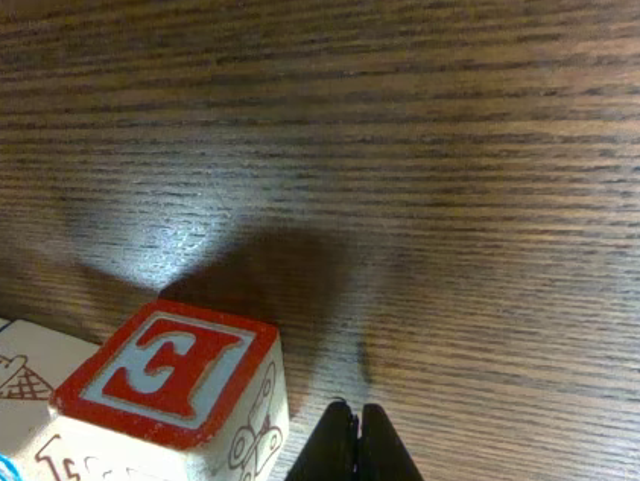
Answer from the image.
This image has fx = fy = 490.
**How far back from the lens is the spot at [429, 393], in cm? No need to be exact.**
9 cm

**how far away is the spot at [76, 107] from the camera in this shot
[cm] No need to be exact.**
9 cm

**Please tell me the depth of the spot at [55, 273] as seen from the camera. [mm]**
115 mm

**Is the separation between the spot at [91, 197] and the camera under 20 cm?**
yes

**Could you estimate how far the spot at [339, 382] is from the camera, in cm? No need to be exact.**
10 cm

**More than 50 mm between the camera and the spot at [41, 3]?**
yes

